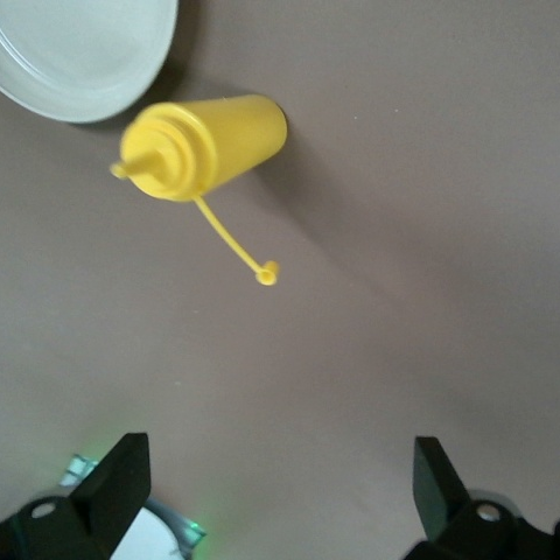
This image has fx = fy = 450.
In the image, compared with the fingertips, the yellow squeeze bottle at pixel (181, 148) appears higher.
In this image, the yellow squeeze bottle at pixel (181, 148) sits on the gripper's left.
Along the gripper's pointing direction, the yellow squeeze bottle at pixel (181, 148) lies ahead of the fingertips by 0.078 m.
